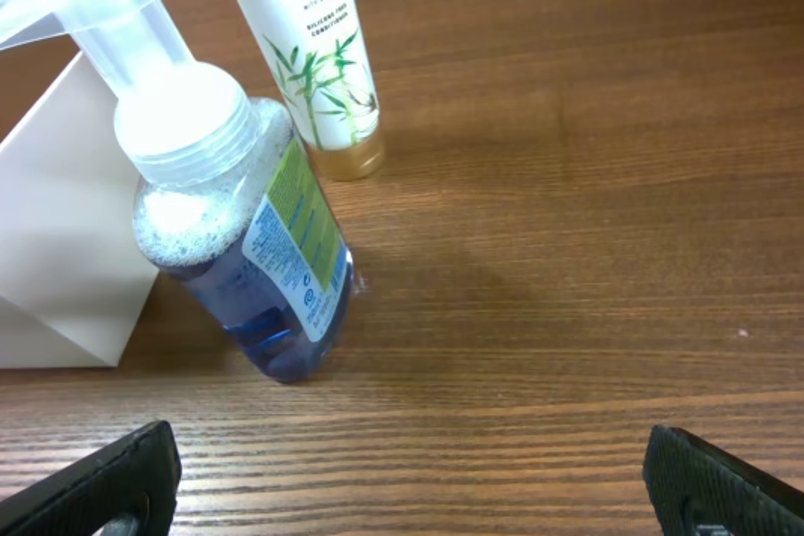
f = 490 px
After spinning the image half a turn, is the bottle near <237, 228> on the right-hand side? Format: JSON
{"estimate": "yes"}

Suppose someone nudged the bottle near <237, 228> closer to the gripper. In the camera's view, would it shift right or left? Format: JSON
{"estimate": "right"}

